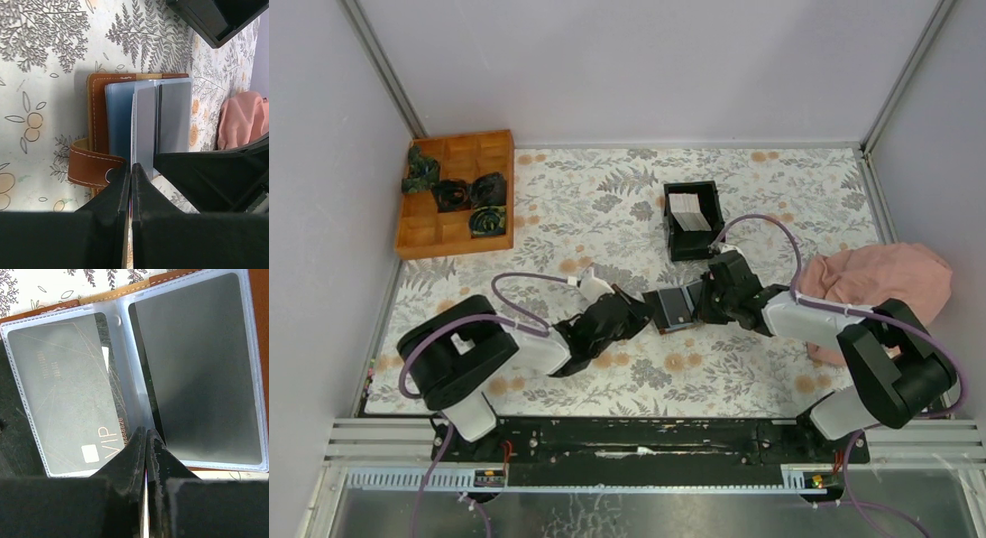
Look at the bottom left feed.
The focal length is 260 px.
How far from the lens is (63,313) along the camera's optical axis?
13.5 cm

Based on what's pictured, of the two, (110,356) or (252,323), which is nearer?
(252,323)

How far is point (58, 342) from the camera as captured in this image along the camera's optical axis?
139 millimetres

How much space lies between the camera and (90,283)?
146 mm

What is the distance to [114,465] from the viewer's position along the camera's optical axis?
91 mm

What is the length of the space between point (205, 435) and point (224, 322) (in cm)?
5.5

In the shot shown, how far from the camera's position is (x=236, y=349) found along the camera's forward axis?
0.111 metres

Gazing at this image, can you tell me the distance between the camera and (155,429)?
14.9cm

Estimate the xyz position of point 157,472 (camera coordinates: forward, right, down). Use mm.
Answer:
(83, 7, 22)

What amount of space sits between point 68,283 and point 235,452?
0.129m

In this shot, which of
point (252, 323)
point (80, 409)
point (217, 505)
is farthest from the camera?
point (80, 409)

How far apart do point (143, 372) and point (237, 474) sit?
0.077 meters

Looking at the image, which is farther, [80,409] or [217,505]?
[80,409]

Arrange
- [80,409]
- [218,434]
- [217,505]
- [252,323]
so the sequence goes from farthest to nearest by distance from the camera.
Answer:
[80,409]
[218,434]
[252,323]
[217,505]

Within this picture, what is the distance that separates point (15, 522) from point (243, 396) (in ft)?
0.351

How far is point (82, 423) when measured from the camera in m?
0.151

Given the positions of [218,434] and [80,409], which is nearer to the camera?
[218,434]

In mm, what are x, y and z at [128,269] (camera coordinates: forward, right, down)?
(135, -3, -69)

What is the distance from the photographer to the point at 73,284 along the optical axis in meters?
0.150

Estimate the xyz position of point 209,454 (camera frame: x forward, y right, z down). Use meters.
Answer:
(0.134, 0.039, 0.026)

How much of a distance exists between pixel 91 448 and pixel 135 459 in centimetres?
6.5

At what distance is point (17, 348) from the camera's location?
145 mm

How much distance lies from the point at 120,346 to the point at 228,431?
7.0 cm
